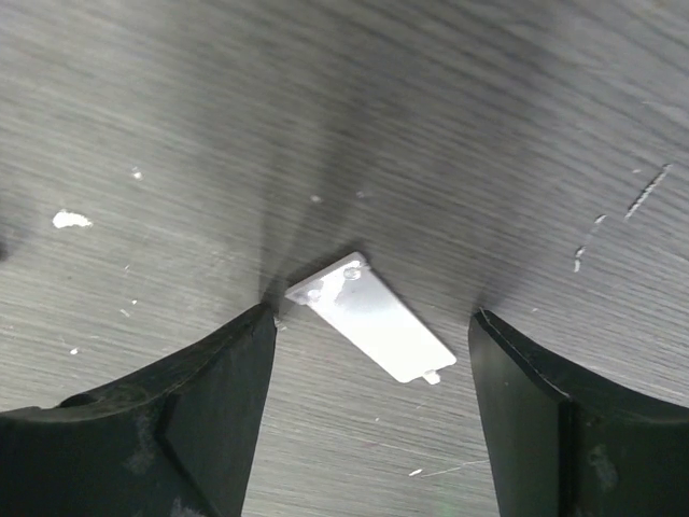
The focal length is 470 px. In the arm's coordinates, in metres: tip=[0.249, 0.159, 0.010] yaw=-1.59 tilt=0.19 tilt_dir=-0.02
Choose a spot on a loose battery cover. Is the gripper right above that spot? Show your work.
Loose battery cover: at (379, 320)
Where the gripper would land: (370, 312)
Gap right in the picture ~ 0.003 m
Gap up in the picture ~ -0.003 m
Picture right, in the arm's axes = (cos(yaw), sin(yaw)) = (cos(-1.59), sin(-1.59)) = (-0.019, -1.000)
Picture up, in the arm's axes = (-sin(yaw), cos(yaw)) = (1.000, -0.019)
Move = gap right * picture right + gap up * picture up = 0.003 * (-0.019, -1.000) + (-0.003) * (1.000, -0.019) = (-0.003, -0.003) m
Goal = tip + move = (0.249, 0.159) + (-0.003, -0.003) = (0.246, 0.156) m
Distance to move = sqrt((-0.003)**2 + (-0.003)**2) = 0.004 m
Lined up (within 0.02 m)? 0.004 < 0.02, so yes
